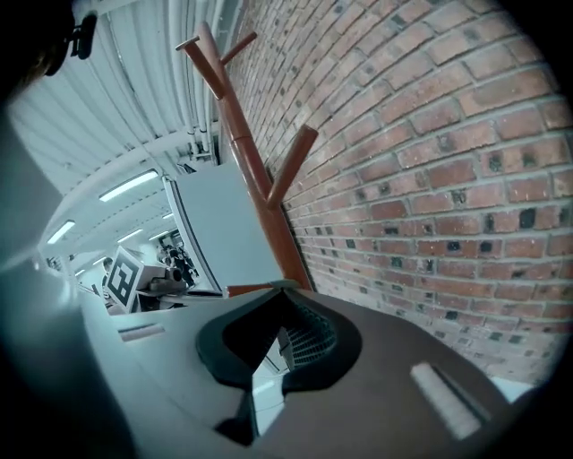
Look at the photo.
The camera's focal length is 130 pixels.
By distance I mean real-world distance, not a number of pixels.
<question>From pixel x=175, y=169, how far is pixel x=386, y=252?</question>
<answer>About 365.0 cm</answer>
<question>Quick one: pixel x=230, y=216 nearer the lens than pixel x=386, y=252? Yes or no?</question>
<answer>No</answer>
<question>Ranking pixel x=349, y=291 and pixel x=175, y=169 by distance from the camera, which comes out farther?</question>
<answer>Pixel x=175, y=169</answer>
